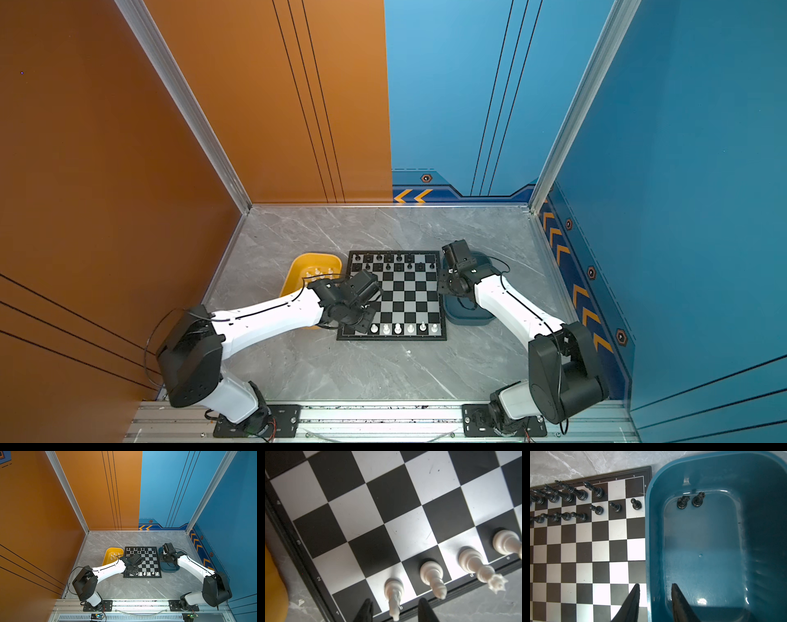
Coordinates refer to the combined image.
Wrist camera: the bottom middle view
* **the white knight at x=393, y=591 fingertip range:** 3.1 cm.
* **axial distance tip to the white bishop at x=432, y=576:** 2.9 cm.
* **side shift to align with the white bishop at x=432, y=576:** Right: 3.0 cm.
